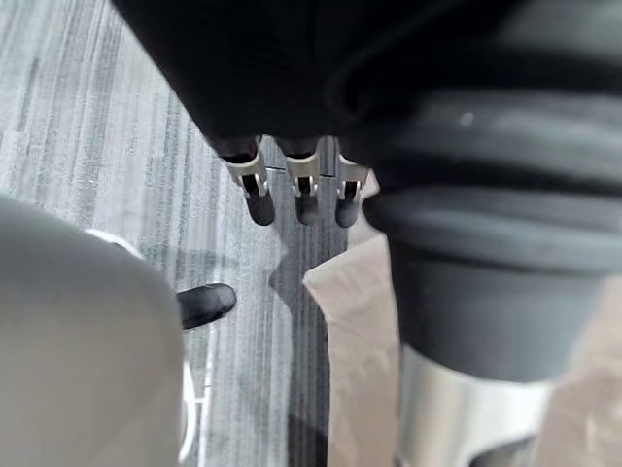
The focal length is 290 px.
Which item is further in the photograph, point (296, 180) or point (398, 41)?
point (296, 180)

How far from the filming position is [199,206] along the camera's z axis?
57.7 cm

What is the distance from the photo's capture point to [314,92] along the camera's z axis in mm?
65

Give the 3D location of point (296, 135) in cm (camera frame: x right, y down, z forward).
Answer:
(-0.6, -3.0, 8.3)

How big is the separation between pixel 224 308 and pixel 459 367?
0.543m

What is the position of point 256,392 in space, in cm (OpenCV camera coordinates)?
(-11.9, 28.2, 55.4)

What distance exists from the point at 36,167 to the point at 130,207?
0.585ft

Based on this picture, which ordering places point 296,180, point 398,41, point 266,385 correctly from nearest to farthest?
point 398,41
point 296,180
point 266,385

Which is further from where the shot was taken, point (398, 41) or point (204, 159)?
point (204, 159)

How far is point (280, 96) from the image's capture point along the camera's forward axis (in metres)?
0.068

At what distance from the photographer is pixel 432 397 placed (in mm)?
72

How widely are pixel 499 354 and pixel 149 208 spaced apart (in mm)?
616

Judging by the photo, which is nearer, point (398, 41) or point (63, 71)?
point (398, 41)

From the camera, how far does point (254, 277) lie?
579mm

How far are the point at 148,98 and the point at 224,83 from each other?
67.3 centimetres

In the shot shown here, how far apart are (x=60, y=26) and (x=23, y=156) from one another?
28.9 centimetres

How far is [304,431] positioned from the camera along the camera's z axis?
0.559 m

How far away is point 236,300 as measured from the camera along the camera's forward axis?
56.6cm

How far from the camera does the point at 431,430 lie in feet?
0.245

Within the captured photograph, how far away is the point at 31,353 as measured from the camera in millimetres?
133

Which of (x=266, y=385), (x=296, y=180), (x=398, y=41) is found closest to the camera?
(x=398, y=41)

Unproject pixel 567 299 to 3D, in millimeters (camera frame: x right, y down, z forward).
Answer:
(49, 11, 58)

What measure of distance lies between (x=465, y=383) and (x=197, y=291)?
1.779 feet
